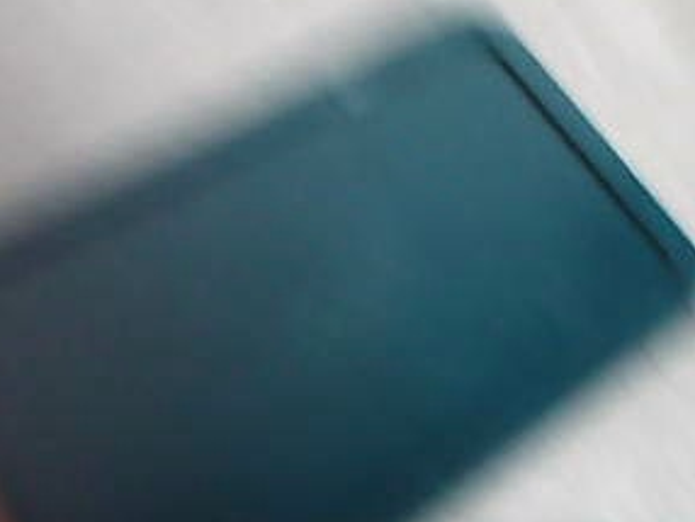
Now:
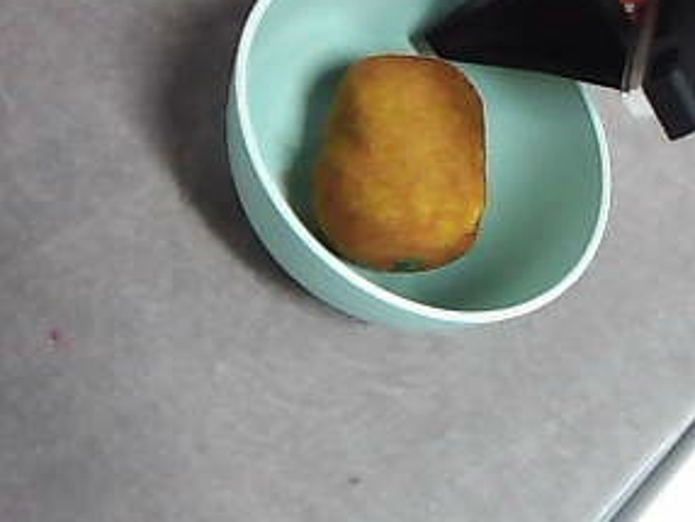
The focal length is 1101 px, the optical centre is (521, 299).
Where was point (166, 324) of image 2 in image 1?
out of view
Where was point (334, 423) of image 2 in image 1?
out of view
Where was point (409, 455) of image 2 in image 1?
out of view
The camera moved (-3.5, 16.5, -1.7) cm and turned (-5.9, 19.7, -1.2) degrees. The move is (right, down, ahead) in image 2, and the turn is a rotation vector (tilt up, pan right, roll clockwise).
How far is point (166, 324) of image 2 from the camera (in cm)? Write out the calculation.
Same point in image 1: out of view, so can't triangulate
Estimated depth ≈ 31.6 cm
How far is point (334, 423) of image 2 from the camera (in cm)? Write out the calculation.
Same point in image 1: out of view, so can't triangulate
Estimated depth ≈ 33.3 cm
